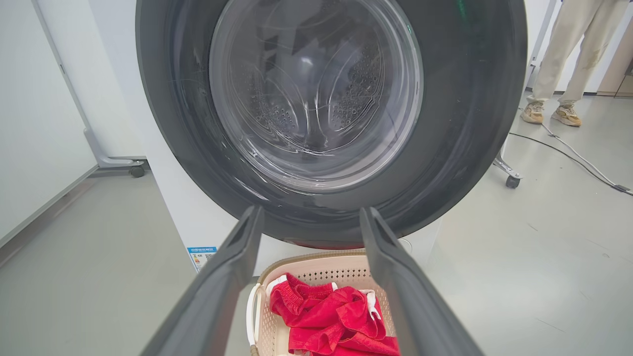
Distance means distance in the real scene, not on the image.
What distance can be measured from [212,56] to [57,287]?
73.6cm

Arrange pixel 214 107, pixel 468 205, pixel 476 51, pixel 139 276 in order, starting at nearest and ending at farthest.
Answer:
pixel 476 51 < pixel 214 107 < pixel 139 276 < pixel 468 205

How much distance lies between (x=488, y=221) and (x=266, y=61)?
84.4 cm

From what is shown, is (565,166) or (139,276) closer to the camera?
(139,276)

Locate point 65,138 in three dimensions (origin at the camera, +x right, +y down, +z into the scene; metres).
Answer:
(-0.922, -0.149, 0.845)

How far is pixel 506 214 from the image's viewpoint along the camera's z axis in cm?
82.4

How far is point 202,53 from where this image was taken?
0.33m

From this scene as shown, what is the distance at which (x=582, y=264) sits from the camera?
0.64 m

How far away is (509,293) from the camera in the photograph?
0.57 metres

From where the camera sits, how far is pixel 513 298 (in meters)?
0.56

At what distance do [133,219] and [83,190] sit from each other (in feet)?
1.31

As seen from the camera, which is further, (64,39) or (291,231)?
(64,39)

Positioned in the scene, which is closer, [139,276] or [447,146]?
[447,146]

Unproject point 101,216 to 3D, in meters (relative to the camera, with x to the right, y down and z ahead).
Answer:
(-0.761, 0.135, 0.831)

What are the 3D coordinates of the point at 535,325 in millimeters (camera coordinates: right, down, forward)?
(474, 317, 500)

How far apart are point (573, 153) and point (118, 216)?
85.40 inches

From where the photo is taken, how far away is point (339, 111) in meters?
0.42

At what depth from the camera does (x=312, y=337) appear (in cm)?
40.4

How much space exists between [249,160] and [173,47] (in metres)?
0.20

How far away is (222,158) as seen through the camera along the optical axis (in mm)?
402

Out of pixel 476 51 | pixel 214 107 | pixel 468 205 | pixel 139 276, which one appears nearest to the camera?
pixel 476 51

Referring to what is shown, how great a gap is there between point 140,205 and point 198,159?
0.68 meters

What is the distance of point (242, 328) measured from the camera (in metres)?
0.51
